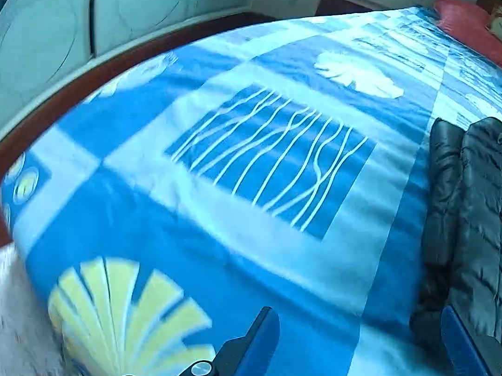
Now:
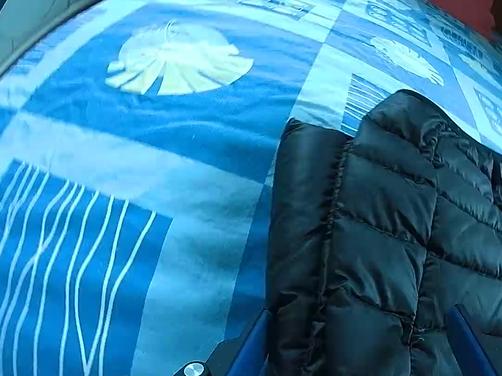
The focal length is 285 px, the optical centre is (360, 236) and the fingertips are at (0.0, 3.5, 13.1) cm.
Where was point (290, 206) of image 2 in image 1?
[443, 143]
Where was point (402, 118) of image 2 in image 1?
[490, 128]
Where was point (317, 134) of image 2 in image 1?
[450, 125]
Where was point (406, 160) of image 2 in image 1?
[491, 144]
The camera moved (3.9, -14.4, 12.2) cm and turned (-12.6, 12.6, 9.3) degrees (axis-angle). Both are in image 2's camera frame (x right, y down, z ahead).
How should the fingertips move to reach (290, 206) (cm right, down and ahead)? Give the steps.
Same point in image 1: (443, 143)
Lens distortion: too large to triangulate
Depth by eye ≈ 12.4 cm
Right of the camera = (x - centre x) * depth / focal length = (290 - 360) * 12.4 / 285 = -3.0 cm
Down from the camera = (y - centre y) * depth / focal length = (206 - 236) * 12.4 / 285 = -1.3 cm
From the fingertips = (right, down, depth) - fingertips = (-3.0, -1.3, 12.4) - (0.0, 3.5, 13.1) = (-3.0, -4.8, -0.7) cm
Is that point where the fingertips would close? no
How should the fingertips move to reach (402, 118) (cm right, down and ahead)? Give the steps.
Same point in image 1: (490, 128)
Lens distortion: too large to triangulate
Depth by eye ≈ 16.6 cm
Right of the camera ≈ 2.7 cm
Down from the camera ≈ -7.4 cm
From the fingertips = (right, down, depth) - fingertips = (2.7, -7.4, 16.6) - (0.0, 3.5, 13.1) = (2.7, -10.9, 3.5) cm
Is that point where the fingertips would close? no
